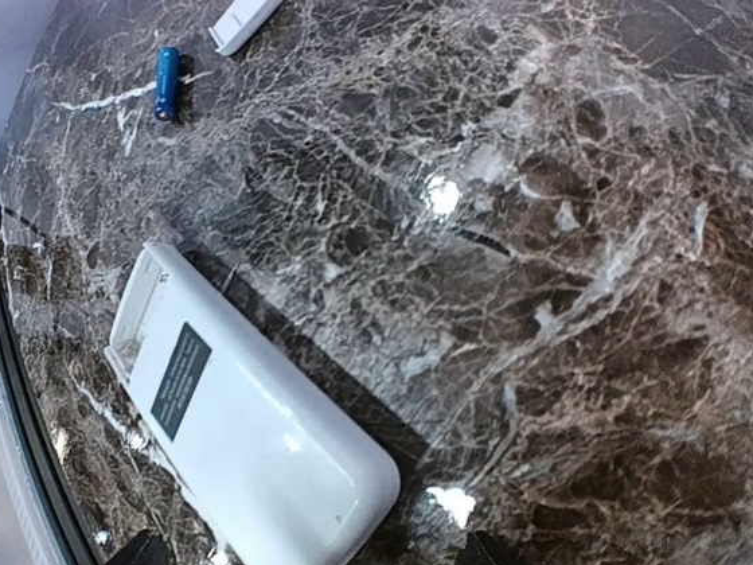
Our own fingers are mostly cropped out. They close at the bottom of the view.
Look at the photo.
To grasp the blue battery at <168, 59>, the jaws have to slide left.
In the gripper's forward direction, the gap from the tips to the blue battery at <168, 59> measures 17 cm.
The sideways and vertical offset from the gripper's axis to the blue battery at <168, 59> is 7 cm to the left and 12 cm up.
